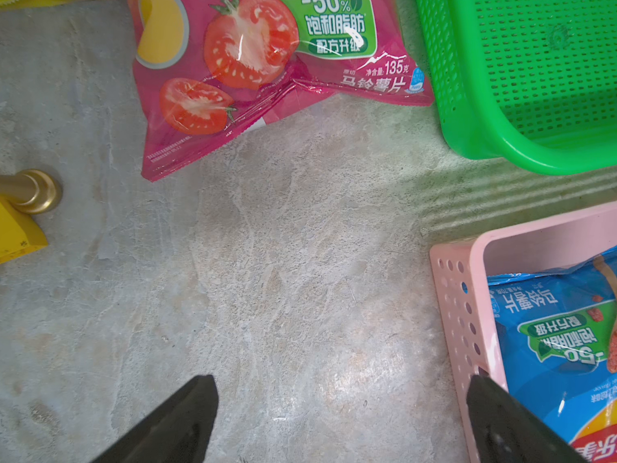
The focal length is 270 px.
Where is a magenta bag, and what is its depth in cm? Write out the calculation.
Position in the image: (246, 51)
Edges: (135, 78), (406, 52)
Size in the image = √((406 − 135)² + (78 − 52)²) = 272 px
Real size ≈ 16.3 cm
Depth = focal length × real size / size in the image = 270 × 16.3 / 272 = 16.2 cm
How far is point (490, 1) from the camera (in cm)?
27.9
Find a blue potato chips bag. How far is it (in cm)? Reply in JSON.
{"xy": [596, 353], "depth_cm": 18.8}
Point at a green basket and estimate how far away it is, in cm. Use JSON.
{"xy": [588, 72], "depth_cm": 29.8}
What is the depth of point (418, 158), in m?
0.26
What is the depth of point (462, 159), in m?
0.27
